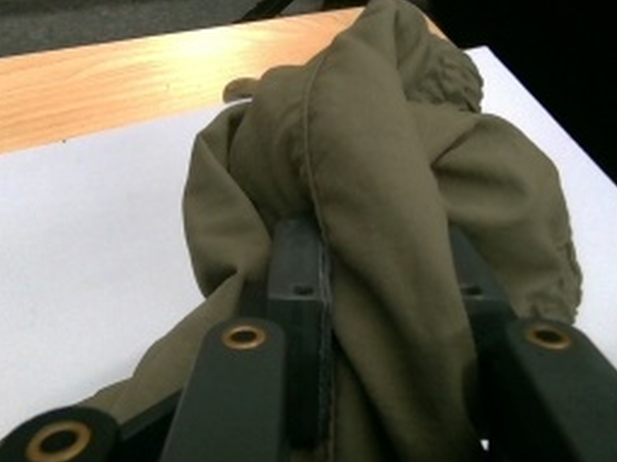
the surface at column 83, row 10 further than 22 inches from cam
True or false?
True.
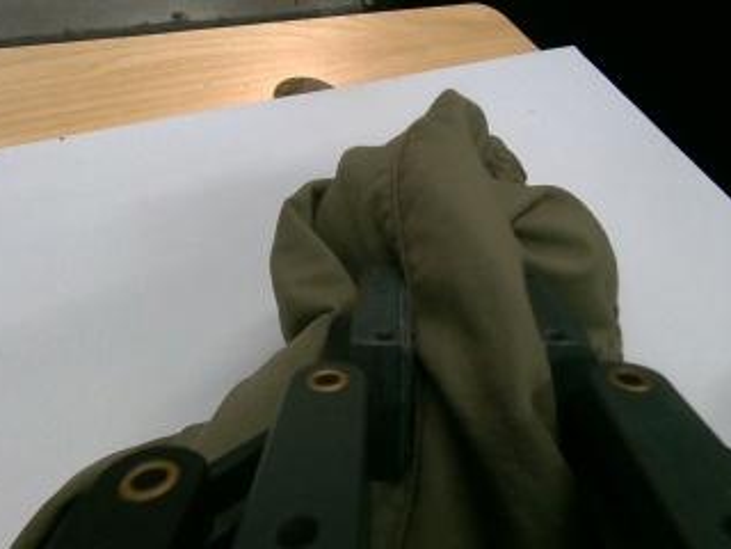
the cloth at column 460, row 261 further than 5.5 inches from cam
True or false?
False.
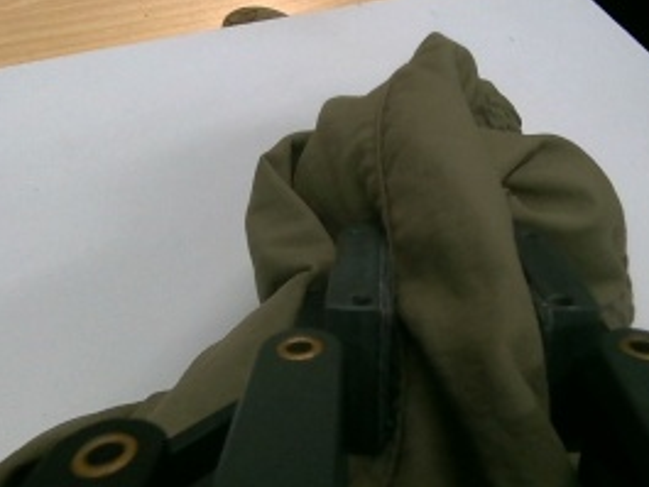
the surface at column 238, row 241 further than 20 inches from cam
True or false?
False.
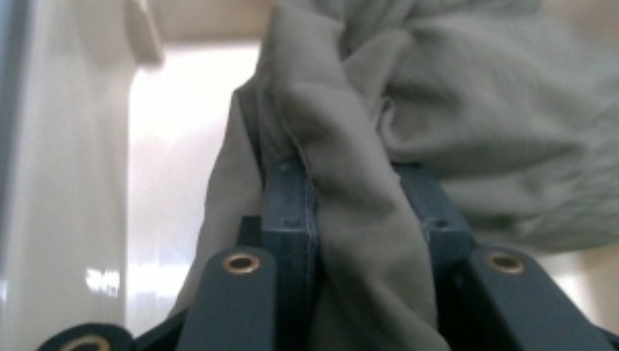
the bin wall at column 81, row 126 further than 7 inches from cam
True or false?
False.
